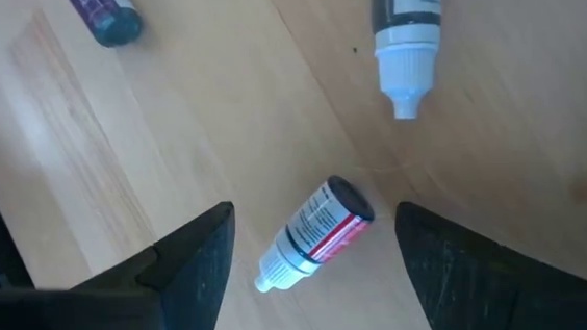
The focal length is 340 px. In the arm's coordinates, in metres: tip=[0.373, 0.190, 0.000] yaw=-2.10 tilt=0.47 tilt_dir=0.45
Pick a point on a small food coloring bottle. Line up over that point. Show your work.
Small food coloring bottle: at (315, 235)
Spot straight below the gripper: (324, 218)
Error right in the image ≈ 0.000 m
Error up in the image ≈ -0.004 m
Image right, in the arm's axes = (cos(yaw), sin(yaw)) = (cos(-2.10), sin(-2.10)) = (-0.505, -0.863)
Image up, in the arm's axes = (-sin(yaw), cos(yaw)) = (0.863, -0.505)
Move = error right * image right + error up * image up = 0.000 * (-0.505, -0.863) + (-0.004) * (0.863, -0.505) = (-0.003, 0.002) m
New position = tip + move = (0.373, 0.190) + (-0.003, 0.002) = (0.370, 0.192) m
Length of the move = sqrt((-0.003)^2 + 0.002^2) = 0.004 m
Already lined up (within 0.02 m)? 0.004 < 0.02, so yes
